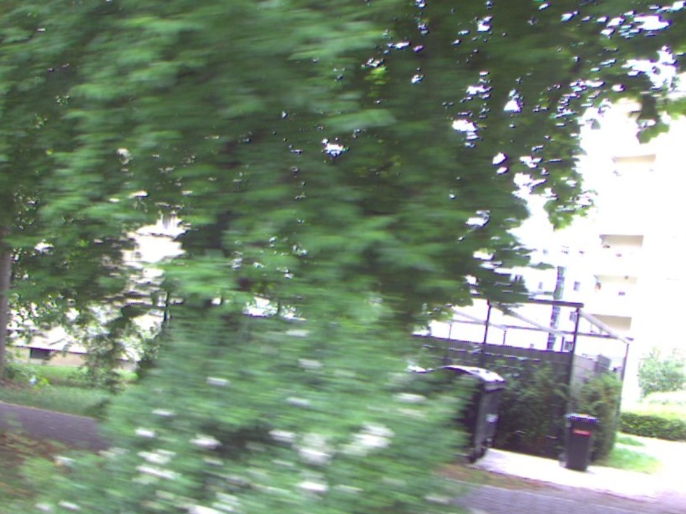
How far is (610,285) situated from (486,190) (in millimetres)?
57848

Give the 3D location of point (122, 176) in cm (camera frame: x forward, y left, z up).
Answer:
(477, 129, 46)

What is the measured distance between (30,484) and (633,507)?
7.71 m

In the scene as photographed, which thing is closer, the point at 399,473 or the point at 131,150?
the point at 399,473

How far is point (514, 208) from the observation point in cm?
514

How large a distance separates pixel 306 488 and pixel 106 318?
3.47 metres

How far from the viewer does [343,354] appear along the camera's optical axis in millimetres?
3383

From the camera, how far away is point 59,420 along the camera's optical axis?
11339mm

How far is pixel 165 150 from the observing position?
3.60 metres

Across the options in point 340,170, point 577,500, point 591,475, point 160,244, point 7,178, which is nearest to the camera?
point 160,244

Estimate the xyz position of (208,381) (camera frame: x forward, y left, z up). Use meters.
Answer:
(3.49, 0.58, -0.51)

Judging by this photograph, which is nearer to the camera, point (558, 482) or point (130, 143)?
point (130, 143)

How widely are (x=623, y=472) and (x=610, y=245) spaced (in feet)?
155

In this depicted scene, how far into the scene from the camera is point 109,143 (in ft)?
13.0

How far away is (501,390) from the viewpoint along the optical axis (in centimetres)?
1542

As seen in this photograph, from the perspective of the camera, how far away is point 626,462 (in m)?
16.9

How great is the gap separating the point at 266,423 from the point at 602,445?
1420cm

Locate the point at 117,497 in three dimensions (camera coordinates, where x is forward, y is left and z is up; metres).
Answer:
(6.24, 1.79, -1.84)

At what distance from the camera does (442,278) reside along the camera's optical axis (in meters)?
4.21

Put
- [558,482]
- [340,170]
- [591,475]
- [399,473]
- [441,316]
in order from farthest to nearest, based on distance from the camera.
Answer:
1. [591,475]
2. [558,482]
3. [441,316]
4. [340,170]
5. [399,473]

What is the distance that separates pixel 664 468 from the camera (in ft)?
56.4

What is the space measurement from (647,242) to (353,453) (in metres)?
58.0

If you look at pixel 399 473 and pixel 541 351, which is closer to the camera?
pixel 399 473
